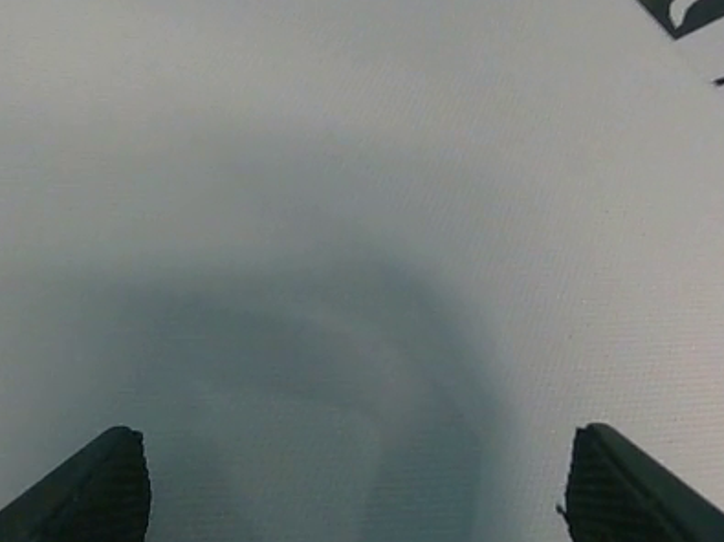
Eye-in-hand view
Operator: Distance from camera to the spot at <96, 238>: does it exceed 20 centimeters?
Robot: Nope
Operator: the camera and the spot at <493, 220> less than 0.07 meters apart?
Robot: Nope
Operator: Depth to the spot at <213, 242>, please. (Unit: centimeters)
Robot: Roughly 11.0 centimeters
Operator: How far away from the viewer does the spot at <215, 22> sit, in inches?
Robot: Roughly 5.0 inches
